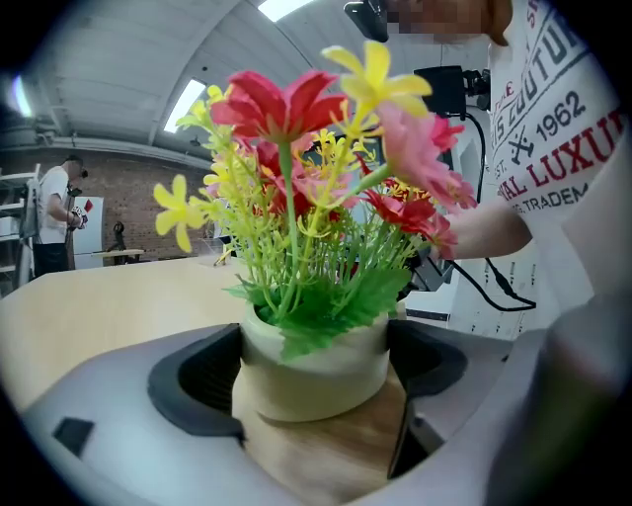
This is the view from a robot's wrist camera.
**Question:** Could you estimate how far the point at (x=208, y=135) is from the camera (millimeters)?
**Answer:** 2215 mm.

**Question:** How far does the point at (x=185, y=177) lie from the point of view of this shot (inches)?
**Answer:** 102.0 in.

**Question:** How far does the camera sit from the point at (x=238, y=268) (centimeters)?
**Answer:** 56.8 cm.

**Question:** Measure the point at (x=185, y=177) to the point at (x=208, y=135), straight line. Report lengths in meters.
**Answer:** 1.128 m.

